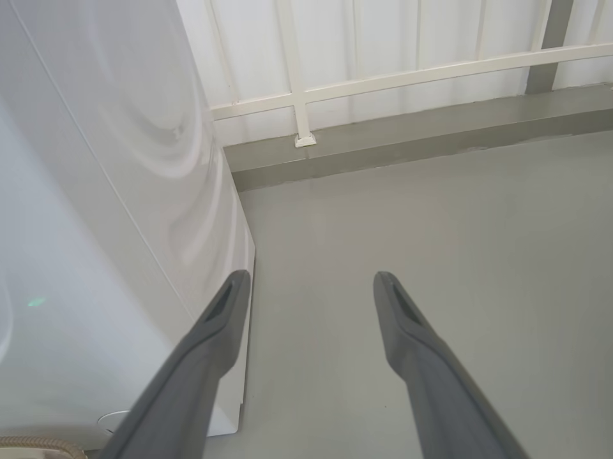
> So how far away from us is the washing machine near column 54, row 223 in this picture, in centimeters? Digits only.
21.1
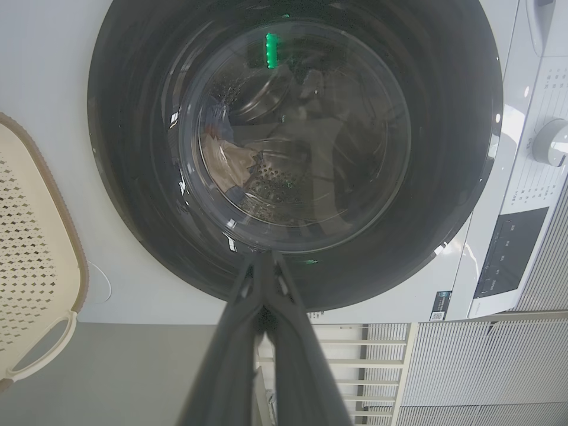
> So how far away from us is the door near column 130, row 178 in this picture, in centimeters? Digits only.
36.9
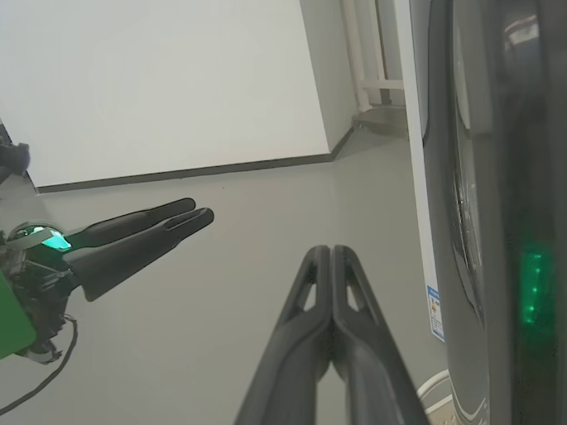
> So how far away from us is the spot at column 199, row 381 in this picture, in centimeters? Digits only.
83.5
